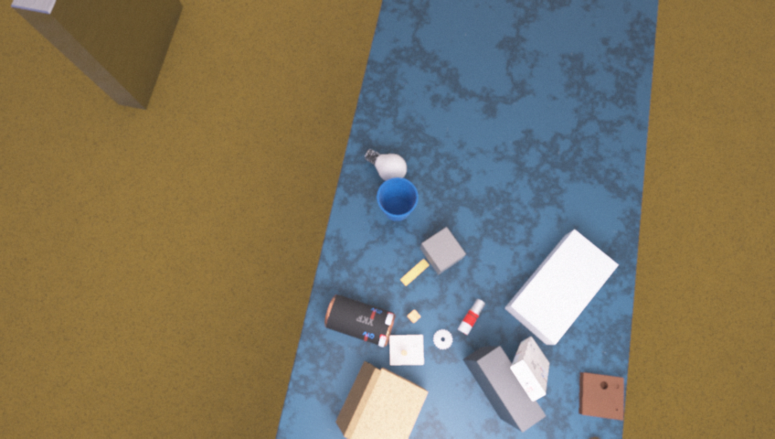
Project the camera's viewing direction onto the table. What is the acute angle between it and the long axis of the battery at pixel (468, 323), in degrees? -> 33°
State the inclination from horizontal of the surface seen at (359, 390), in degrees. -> 73°
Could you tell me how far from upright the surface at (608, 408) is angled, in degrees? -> 90°
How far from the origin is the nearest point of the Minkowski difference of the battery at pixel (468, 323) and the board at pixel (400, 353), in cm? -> 7 centimetres
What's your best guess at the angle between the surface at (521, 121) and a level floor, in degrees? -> 0°
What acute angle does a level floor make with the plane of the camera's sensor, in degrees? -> 15°
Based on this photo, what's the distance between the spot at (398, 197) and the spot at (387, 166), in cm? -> 7 centimetres
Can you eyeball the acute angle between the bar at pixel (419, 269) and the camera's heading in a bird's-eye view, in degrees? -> 48°
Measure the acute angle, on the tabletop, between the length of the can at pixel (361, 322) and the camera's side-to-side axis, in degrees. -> 18°
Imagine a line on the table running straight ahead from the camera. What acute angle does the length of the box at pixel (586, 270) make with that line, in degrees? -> 42°
